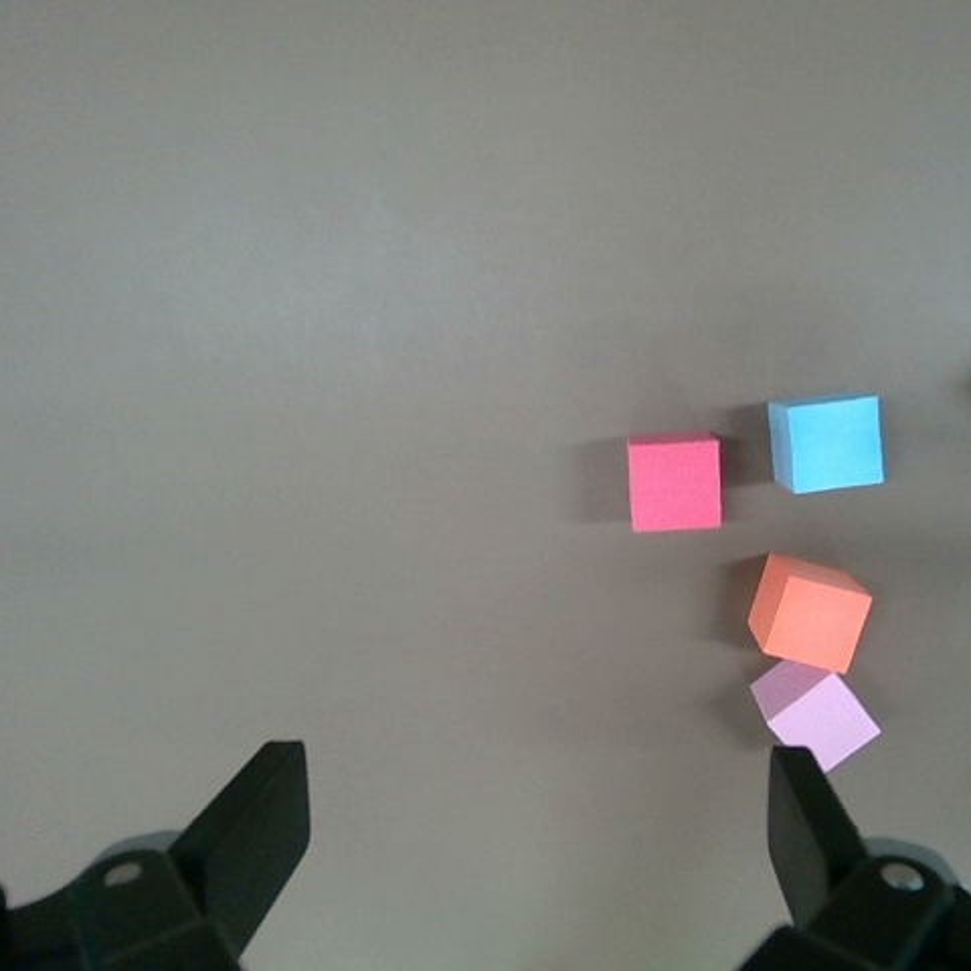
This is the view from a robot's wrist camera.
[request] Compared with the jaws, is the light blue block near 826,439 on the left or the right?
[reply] right
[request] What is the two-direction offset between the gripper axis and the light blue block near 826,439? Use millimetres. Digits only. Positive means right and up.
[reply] (171, 66)
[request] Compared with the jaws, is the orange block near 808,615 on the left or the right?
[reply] right
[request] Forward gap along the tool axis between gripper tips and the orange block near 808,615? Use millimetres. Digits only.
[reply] 381
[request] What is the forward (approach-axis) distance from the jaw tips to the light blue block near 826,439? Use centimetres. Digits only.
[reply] 37.2
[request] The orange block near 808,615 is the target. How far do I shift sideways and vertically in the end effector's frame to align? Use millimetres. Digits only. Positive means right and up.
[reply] (164, -57)
